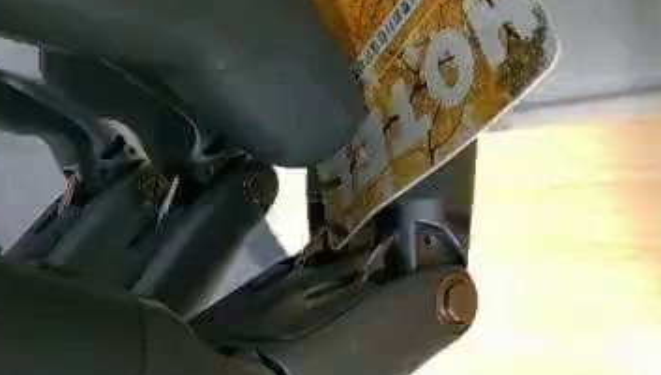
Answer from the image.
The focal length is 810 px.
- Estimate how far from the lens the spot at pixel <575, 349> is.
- Maybe 22.4 cm.
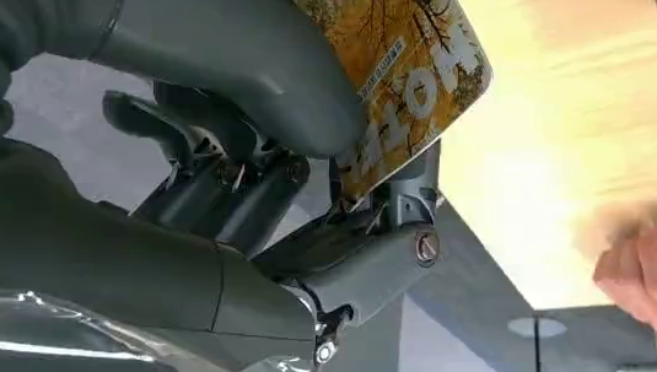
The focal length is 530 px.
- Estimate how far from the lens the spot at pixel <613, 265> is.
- Maybe 41.2 cm.
